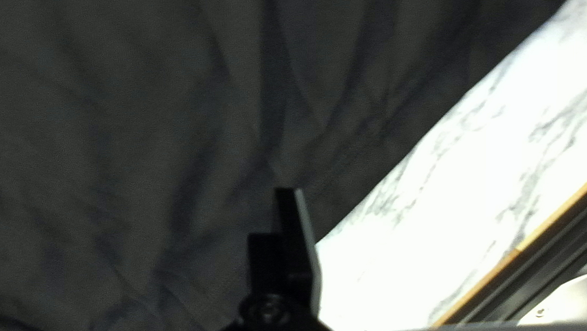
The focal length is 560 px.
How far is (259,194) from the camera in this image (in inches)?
11.62

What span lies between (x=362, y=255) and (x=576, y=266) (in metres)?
0.127

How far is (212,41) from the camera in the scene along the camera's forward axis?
25.6cm

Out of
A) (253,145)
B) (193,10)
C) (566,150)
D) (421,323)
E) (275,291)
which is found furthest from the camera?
(421,323)

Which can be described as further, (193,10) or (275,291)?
(193,10)

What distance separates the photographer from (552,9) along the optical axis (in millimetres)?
278

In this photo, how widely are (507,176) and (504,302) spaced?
87mm

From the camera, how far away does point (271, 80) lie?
269 mm

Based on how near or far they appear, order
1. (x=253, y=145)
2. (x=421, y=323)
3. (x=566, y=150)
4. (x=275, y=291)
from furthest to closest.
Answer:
(x=421, y=323), (x=566, y=150), (x=253, y=145), (x=275, y=291)

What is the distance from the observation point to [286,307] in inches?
4.17

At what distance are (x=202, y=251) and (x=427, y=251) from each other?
12.9cm

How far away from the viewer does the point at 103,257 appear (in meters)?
0.296

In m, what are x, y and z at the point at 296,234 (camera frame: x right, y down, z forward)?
(0.000, 0.015, 0.124)

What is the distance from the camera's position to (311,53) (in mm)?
266

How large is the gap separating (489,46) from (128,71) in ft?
0.559

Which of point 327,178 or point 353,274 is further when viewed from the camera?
point 353,274

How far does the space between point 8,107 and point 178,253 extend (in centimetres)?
11.6

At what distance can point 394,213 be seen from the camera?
0.314 meters

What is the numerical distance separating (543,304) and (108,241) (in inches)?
10.34

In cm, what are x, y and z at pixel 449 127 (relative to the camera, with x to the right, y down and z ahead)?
(7.8, -1.9, 29.6)

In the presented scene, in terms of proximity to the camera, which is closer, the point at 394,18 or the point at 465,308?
the point at 394,18

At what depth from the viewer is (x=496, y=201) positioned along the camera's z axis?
32.2 centimetres

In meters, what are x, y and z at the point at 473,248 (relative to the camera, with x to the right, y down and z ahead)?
(0.103, 0.048, 0.334)
